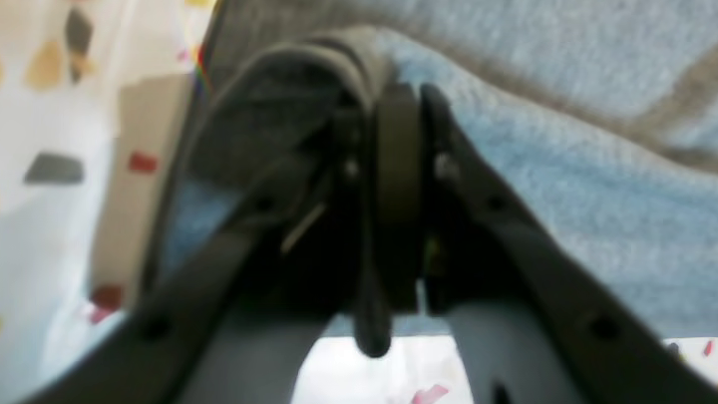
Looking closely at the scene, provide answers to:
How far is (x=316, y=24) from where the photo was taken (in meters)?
0.160

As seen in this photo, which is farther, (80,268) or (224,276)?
(80,268)

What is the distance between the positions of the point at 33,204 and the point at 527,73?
0.546ft

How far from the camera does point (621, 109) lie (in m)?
0.234

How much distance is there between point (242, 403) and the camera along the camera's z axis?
7.8 centimetres

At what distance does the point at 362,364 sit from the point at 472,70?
110 millimetres

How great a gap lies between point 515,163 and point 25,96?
0.146 meters

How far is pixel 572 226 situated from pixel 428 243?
12.9 cm

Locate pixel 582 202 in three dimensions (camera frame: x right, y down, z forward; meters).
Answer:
(0.088, 0.000, 0.209)

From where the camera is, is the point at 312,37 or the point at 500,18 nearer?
the point at 312,37

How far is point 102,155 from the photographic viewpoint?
0.140m

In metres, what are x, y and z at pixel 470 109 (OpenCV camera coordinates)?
(0.036, -0.030, 0.172)

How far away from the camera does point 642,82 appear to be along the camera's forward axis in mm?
238

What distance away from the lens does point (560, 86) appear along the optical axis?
0.700 feet

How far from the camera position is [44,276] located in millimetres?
139

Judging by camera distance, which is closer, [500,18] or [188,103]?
[188,103]

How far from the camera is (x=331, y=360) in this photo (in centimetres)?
18.5

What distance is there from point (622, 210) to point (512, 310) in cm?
17.1

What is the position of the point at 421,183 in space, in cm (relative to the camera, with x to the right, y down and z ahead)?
(1.2, -0.4, 10.1)

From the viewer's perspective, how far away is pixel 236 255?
0.078 m

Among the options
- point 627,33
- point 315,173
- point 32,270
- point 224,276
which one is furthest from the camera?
point 627,33

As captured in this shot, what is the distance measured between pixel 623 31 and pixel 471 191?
0.183 meters

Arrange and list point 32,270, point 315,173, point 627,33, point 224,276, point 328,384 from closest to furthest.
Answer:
point 224,276
point 315,173
point 32,270
point 328,384
point 627,33
